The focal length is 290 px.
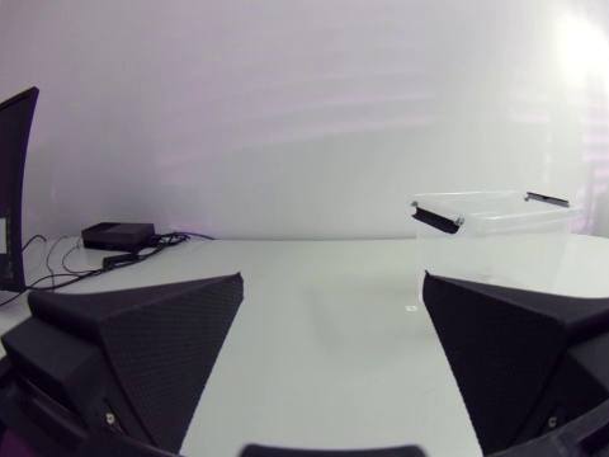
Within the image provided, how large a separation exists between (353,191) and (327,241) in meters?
0.158

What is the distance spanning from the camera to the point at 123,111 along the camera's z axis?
0.766m

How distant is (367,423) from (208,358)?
231 mm

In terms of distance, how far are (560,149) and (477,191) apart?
403 millimetres

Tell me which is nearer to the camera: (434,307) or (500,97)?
(434,307)

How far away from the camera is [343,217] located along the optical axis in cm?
80.6

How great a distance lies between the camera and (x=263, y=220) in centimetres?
82.7

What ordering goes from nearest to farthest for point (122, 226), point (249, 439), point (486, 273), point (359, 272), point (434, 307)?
point (434, 307), point (249, 439), point (486, 273), point (359, 272), point (122, 226)

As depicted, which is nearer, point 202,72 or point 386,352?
point 386,352

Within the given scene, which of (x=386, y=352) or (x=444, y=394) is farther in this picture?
(x=386, y=352)

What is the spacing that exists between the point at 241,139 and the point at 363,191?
372 mm

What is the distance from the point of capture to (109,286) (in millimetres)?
515

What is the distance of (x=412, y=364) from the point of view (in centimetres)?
30.8

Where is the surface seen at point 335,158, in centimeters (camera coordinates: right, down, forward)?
(8.3, -19.1, 76.3)

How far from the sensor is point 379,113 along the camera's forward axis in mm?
720

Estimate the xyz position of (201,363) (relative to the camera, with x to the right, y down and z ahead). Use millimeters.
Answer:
(-33, 42, 79)

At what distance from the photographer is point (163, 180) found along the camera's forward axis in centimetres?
81.9

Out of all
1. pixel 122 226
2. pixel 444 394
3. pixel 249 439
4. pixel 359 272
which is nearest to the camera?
pixel 249 439

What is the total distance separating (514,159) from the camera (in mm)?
713

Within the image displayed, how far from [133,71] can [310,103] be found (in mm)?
614

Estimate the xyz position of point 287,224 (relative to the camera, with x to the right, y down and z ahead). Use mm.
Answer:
(-49, -12, 824)

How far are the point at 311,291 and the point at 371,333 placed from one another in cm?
16.2

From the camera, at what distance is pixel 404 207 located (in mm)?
785
